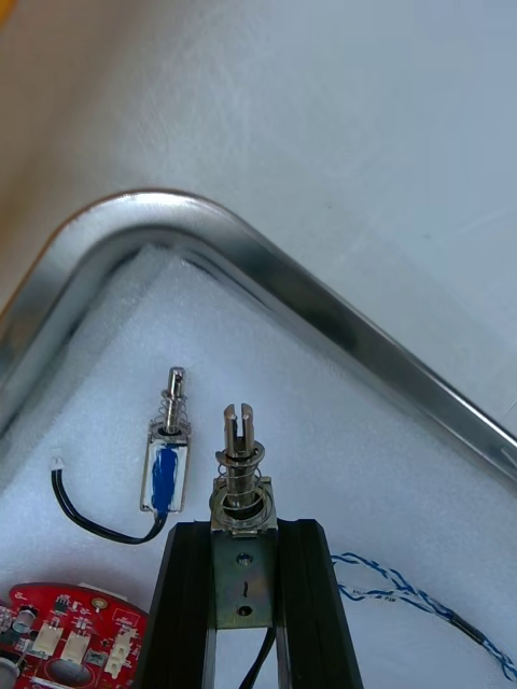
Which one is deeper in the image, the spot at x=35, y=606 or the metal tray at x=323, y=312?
spot at x=35, y=606
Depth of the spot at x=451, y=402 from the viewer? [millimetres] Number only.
136
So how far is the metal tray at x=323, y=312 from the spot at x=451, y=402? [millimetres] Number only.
53
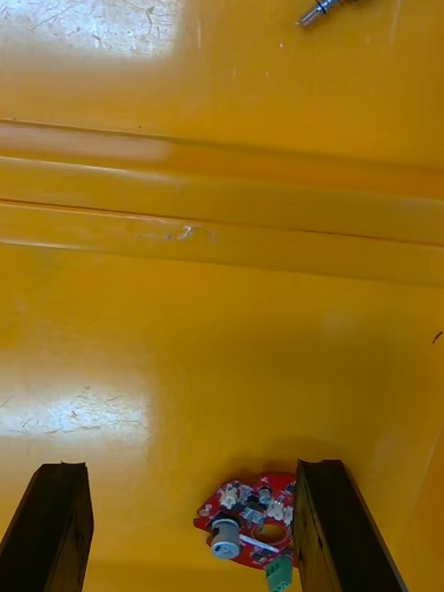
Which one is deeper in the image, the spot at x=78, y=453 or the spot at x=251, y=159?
spot at x=78, y=453
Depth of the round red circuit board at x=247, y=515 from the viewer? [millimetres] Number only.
273
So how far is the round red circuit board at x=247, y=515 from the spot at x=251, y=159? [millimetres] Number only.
200
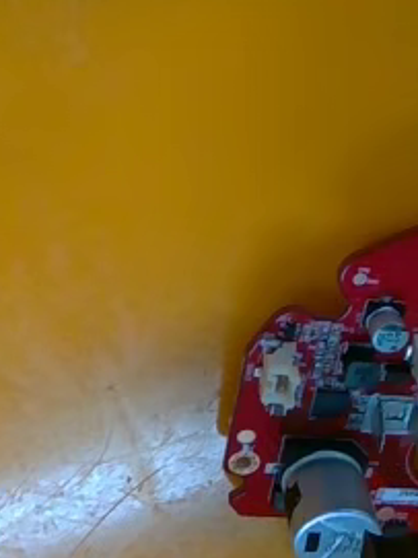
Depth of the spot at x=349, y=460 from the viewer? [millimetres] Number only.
156
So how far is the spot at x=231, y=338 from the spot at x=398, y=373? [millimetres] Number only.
31
